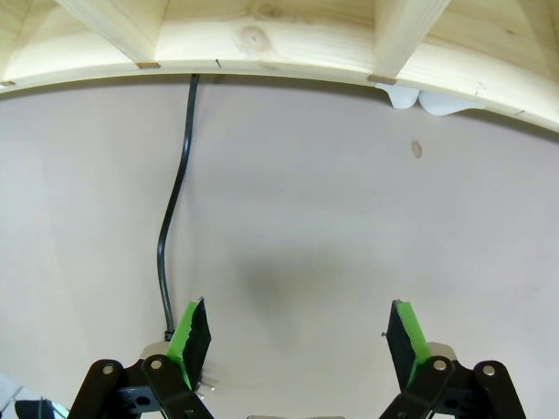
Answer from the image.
- Depth estimate for the point at (552, 147), please. I need it in millimeters.
= 270
- Depth estimate for the point at (159, 214), please. I need it in millimeters.
= 302
- Depth estimate for the point at (224, 146), please. I need it in millimeters.
= 297
- Depth estimate for the point at (445, 163), please. I need it in millimeters.
= 282
- Depth estimate for the point at (553, 340), please. I need it in millimeters.
= 269
- Depth estimate for the point at (192, 271), please. I need it in millimeters.
= 300
- Depth estimate for the point at (251, 163), please. I need it in millimeters.
= 295
